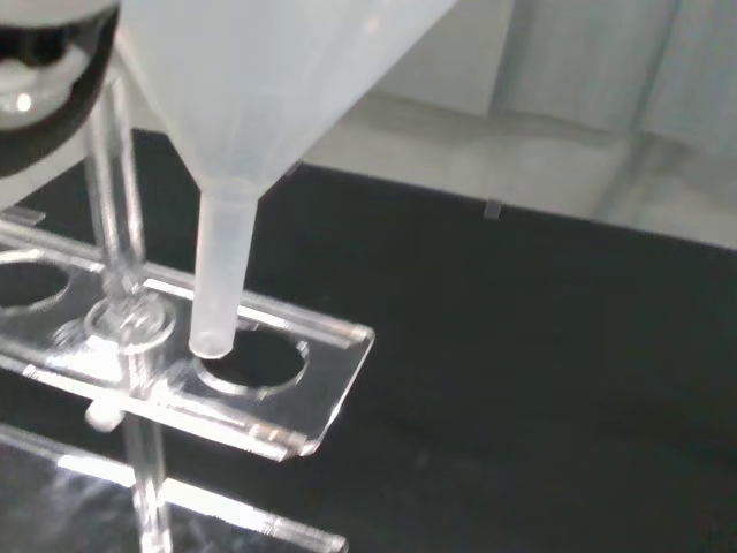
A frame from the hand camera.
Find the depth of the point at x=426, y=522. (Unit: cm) Roughly 44.8 centimetres
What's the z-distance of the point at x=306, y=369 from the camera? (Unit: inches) Roughly 11.3 inches
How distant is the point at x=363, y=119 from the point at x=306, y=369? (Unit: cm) Roughly 84.0 centimetres
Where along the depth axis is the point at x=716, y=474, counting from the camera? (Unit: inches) Roughly 20.0 inches
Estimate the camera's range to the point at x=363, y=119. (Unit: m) Roughly 1.078 metres
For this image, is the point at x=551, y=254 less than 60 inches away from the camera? Yep
